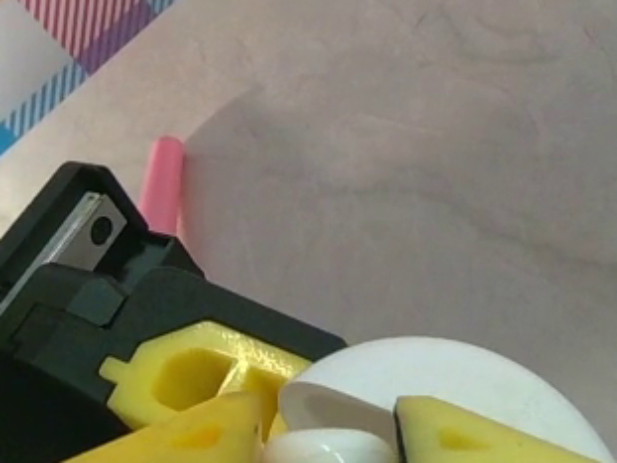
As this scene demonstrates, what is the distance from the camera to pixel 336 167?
1.643ft

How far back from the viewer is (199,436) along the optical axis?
8.3cm

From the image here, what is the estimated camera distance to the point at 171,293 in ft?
0.441

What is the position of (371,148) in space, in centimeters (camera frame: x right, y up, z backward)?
(4.1, 5.4, -49.7)

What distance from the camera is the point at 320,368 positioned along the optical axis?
105 mm

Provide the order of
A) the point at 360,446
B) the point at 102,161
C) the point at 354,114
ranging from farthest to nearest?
the point at 102,161 → the point at 354,114 → the point at 360,446

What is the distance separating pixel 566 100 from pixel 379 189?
12.3cm

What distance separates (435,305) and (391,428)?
33.3 centimetres

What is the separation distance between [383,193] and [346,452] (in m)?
0.398

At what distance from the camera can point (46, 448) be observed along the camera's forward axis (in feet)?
0.453

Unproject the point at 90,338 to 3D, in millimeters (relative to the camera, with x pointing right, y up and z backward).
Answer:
(-36, -17, -131)

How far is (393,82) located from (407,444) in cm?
45.6

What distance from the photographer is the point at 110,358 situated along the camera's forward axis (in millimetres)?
129

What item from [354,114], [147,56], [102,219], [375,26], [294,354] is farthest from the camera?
[147,56]

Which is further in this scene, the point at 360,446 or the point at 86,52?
the point at 86,52

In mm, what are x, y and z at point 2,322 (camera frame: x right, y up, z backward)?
(-52, -15, -135)

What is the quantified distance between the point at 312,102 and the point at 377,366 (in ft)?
1.471

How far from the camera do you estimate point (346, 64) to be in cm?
54.4

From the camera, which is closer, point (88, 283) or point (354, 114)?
point (88, 283)

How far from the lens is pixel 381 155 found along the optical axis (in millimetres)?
490

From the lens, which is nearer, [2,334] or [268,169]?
[2,334]

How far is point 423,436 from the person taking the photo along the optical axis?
0.081m

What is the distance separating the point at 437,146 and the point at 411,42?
0.093 m
